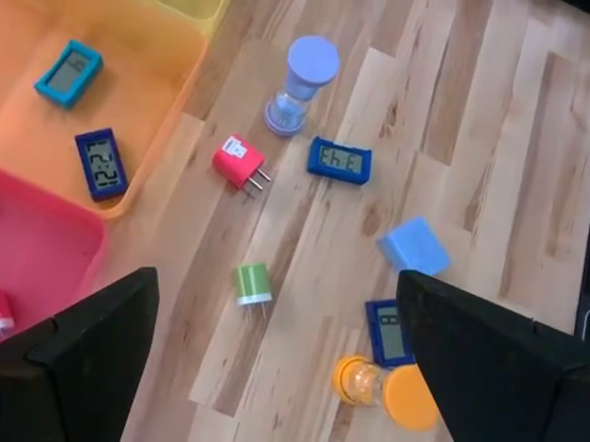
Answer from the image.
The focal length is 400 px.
Q1. From the camera's perspective, should a hand pushing the light blue charger block at (x=414, y=252) sideways away from the gripper start on its right or left side?
A1. left

Q2. If this image were displayed normally, would the blue rectangle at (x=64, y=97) show up on the right or left half?
A2. left

Q3. Someone behind the camera has a finger on the light blue charger block at (x=414, y=252). Should I tell them to slide it right or left to reach the blue rectangle?
A3. left

